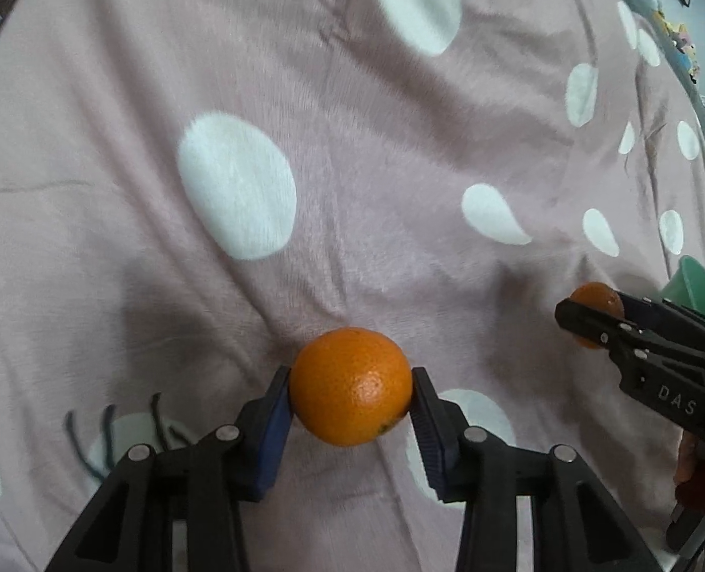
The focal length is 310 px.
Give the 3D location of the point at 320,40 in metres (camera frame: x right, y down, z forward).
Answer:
(-0.019, -0.147, 0.141)

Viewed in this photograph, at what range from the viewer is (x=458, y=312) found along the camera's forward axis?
7.91 inches

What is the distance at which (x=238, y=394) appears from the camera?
0.131 meters

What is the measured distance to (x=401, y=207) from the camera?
186 mm

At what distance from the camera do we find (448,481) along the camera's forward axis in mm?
61

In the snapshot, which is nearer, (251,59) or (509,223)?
(251,59)

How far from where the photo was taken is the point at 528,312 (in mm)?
208

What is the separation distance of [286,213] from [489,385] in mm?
156

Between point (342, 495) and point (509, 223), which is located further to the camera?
point (509, 223)

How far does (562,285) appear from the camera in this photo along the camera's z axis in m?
0.216

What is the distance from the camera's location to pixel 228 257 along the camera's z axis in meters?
0.133

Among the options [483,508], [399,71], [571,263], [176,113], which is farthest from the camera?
[571,263]

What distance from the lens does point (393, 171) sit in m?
0.188

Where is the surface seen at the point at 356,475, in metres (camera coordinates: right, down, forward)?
(0.002, 0.095, 0.135)

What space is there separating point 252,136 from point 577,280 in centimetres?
26.6

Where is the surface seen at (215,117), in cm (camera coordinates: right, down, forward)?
(-6.5, -8.1, 12.1)

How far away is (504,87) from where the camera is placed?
0.181 meters

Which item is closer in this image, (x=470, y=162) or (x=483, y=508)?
(x=483, y=508)

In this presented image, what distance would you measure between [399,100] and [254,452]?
207 millimetres

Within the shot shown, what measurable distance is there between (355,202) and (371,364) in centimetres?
10.3

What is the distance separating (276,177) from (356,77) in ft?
0.297

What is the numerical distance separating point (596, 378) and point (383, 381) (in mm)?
200

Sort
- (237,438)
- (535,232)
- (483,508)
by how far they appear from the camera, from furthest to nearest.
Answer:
(535,232) → (237,438) → (483,508)
